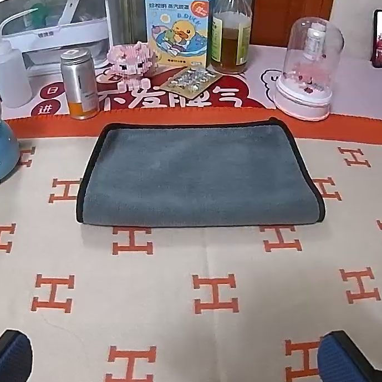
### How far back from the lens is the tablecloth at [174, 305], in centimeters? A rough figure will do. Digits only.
33

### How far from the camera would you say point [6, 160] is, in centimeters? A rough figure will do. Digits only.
43

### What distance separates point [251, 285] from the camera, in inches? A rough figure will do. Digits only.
14

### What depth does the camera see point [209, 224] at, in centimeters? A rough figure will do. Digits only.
39

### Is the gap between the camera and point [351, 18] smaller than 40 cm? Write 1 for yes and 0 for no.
0

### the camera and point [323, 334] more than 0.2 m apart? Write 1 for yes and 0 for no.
1

